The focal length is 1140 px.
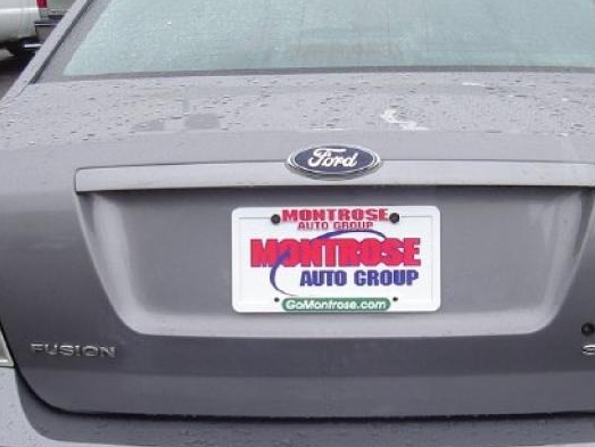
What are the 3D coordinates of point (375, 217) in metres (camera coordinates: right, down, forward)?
(0.14, -0.01, 2.03)

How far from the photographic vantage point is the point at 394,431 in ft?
6.56

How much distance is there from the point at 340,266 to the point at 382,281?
3.1 inches

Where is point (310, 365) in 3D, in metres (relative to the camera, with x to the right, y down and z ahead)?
(0.02, 0.25, 2.02)

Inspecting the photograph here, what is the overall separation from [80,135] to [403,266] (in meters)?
0.70

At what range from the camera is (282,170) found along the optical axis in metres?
2.05

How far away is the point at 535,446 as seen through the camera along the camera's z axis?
1.96m

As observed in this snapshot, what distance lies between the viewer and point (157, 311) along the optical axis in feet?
6.77

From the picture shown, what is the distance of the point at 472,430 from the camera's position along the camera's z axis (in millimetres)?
1997

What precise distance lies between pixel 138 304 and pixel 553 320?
75cm

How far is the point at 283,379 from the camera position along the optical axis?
6.64 ft

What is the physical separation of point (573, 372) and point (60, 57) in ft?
5.16

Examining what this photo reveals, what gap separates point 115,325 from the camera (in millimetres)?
2056

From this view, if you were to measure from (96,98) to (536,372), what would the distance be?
3.81ft

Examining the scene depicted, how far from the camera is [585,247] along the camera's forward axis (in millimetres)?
2011

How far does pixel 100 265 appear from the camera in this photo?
207cm

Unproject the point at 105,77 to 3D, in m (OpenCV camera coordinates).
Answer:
(-0.46, -0.35, 2.75)

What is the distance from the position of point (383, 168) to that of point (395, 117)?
24 cm
